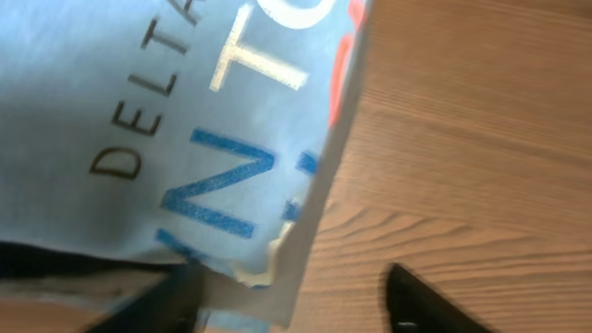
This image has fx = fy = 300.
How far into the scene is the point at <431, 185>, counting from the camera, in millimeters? about 287 millimeters
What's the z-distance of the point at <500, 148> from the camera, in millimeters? about 304 millimeters
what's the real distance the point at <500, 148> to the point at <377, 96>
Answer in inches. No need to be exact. about 6 inches
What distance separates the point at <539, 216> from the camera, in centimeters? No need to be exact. about 32 centimeters
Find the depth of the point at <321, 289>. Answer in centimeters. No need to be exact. about 26 centimeters
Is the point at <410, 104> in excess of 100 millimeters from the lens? yes
